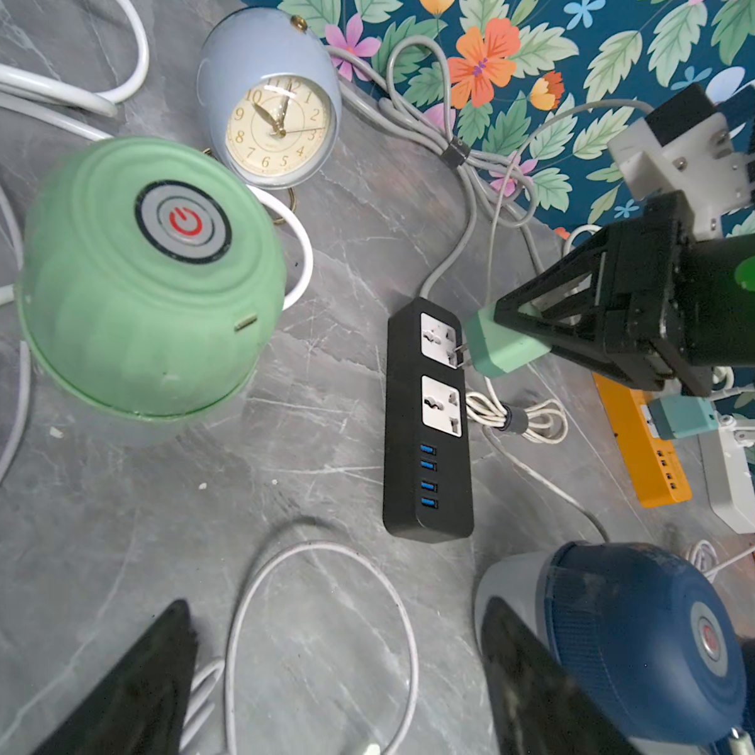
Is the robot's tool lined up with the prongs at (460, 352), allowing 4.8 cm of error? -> No.
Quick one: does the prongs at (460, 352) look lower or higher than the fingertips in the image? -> The prongs at (460, 352) is higher in the image.
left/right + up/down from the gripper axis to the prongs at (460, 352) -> Move 8.5 cm to the right and 3.7 cm down.
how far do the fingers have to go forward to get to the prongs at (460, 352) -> Estimated 22.7 cm.
